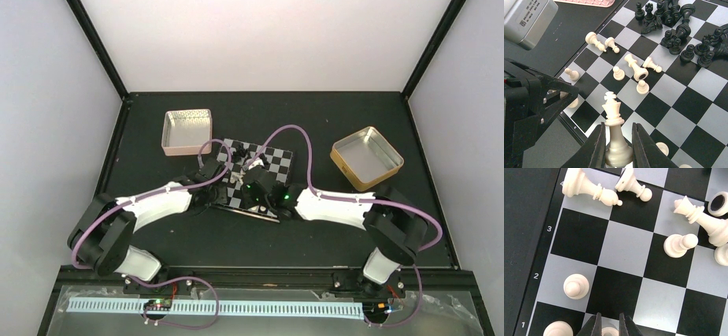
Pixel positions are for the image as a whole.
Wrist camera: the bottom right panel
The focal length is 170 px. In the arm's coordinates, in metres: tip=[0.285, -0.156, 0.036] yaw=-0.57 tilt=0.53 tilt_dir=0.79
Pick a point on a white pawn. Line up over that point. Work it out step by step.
White pawn: pixel (576, 286)
Spot straight below the gripper: (608, 319)
Gap right in the image: about -0.020 m
Gap up in the image: about 0.023 m
Image right, in the arm's axes = (cos(yaw), sin(yaw)) = (cos(-0.57), sin(-0.57)) = (0.842, -0.540)
Image up, in the arm's axes = (-sin(yaw), cos(yaw)) = (0.540, 0.842)
Move = gap right * image right + gap up * image up = -0.020 * (0.842, -0.540) + 0.023 * (0.540, 0.842) = (-0.004, 0.030) m
Target = tip + move = (0.285, -0.156) + (-0.004, 0.030) = (0.281, -0.126) m
Distance to move = sqrt((-0.004)^2 + 0.030^2) = 0.030 m
Lined up before moving (within 0.02 m)? 0.030 >= 0.02, so no
